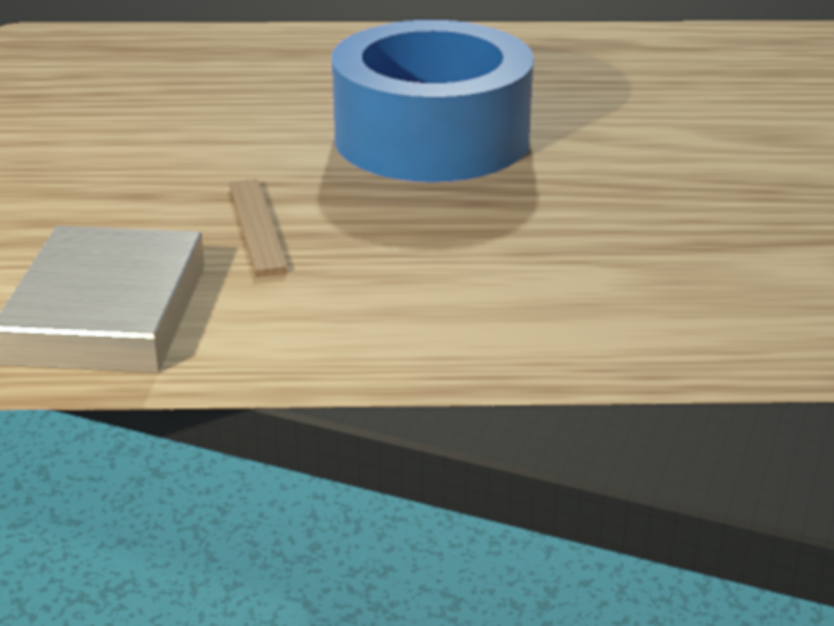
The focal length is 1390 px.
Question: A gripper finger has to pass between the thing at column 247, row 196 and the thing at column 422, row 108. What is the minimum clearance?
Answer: Approx. 53 mm

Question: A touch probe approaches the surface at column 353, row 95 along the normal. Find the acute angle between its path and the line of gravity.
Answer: Approx. 90 deg

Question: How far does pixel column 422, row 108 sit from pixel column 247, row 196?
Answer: Approx. 98 mm

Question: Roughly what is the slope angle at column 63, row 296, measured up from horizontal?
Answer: Approx. 0 deg

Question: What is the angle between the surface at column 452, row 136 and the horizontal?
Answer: Approx. 90 deg

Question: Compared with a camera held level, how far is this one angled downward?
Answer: Approx. 32 deg

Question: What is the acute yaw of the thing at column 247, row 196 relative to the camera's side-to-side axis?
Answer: Approx. 76 deg

